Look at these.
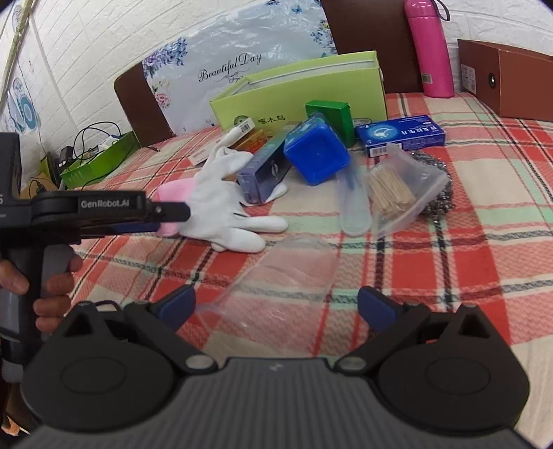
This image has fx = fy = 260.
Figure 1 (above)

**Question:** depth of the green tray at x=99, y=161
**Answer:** About 63.6 centimeters

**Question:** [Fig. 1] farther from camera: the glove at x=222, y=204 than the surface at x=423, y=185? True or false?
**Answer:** True

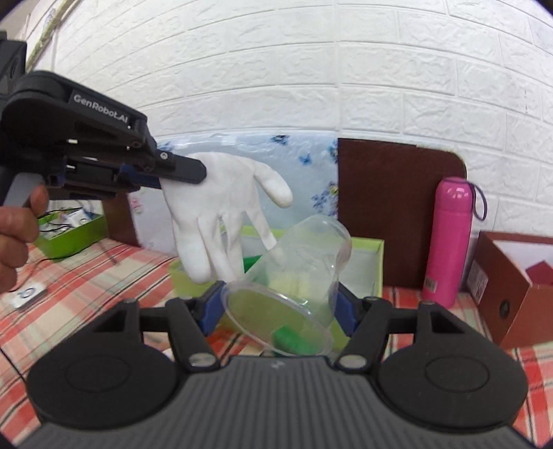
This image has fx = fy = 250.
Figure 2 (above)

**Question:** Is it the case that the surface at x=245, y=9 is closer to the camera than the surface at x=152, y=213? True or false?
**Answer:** True

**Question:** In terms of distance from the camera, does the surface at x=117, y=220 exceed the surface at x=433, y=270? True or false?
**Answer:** True

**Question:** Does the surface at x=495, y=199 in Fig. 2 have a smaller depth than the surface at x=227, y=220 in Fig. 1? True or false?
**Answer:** False

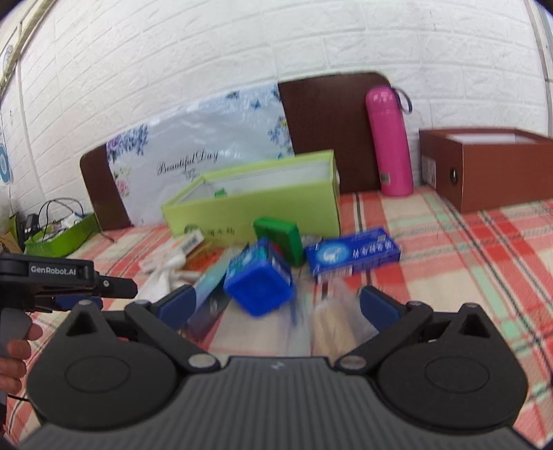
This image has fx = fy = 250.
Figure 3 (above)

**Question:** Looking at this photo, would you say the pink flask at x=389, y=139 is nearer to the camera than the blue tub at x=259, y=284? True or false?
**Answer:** False

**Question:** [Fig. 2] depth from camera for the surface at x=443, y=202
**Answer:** About 30.9 centimeters

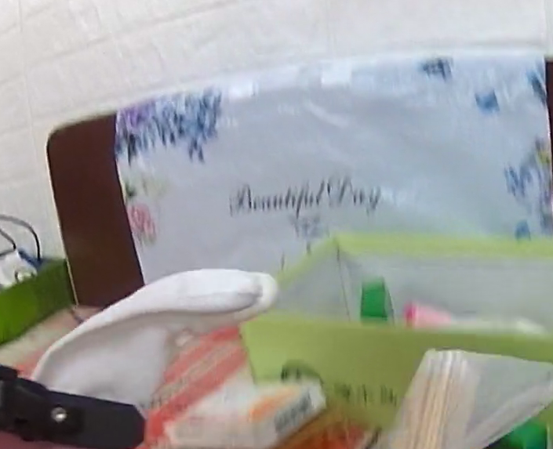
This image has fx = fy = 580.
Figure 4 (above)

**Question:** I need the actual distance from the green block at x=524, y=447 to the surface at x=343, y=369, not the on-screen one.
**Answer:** About 14.9 centimeters

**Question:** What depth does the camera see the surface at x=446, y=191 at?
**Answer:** About 50.2 centimeters

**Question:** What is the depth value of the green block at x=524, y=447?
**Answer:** About 26.4 centimeters

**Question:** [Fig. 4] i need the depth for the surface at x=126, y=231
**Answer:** About 73.1 centimeters

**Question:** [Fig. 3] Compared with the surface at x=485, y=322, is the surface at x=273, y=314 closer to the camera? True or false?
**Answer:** False

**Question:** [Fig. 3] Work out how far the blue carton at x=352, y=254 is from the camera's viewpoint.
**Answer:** About 29.7 centimeters

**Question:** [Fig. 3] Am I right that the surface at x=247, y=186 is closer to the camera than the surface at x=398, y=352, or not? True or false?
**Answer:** False

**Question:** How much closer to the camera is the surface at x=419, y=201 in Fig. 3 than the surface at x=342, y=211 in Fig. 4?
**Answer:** 16.9 centimeters

